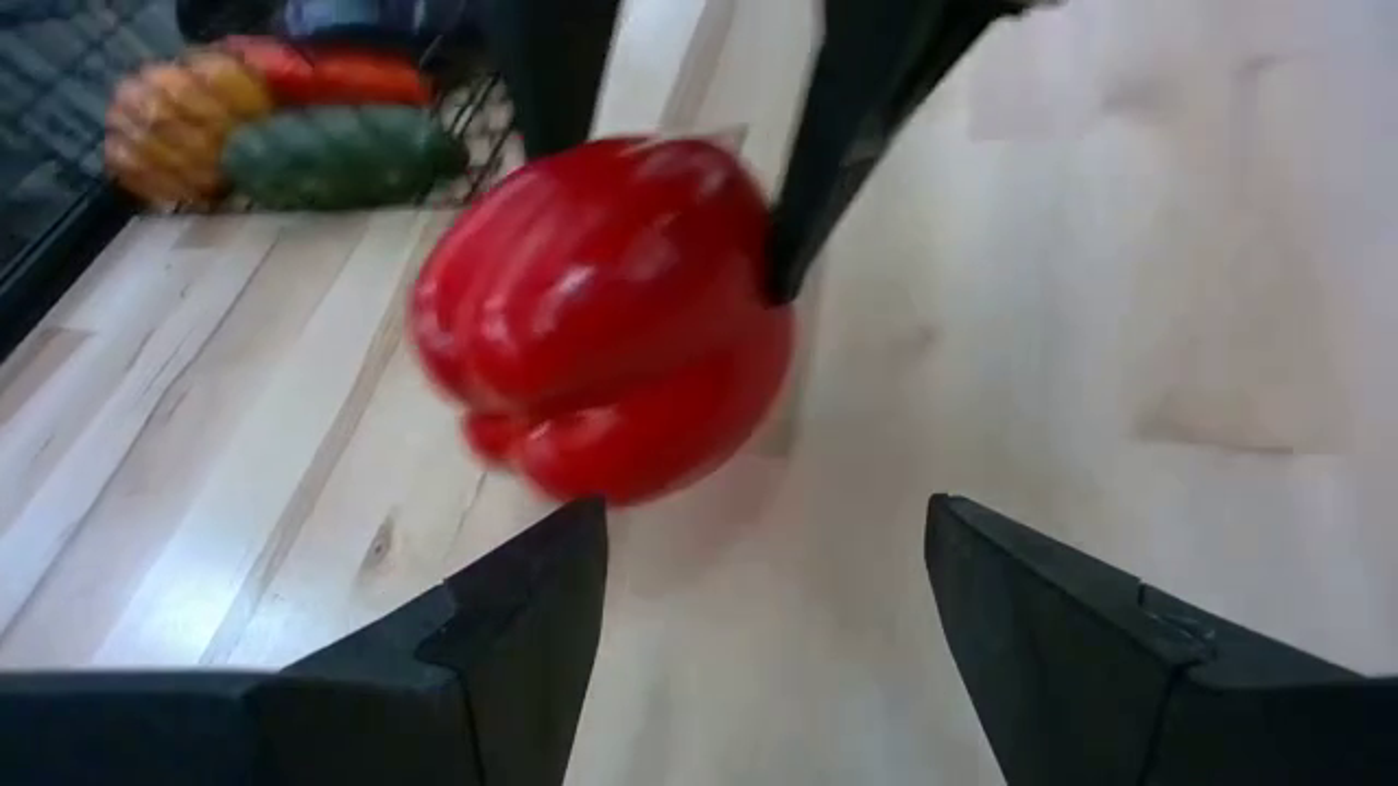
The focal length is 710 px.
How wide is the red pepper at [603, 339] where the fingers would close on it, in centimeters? 7.0 cm.
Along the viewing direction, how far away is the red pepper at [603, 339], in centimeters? 13.1 cm.
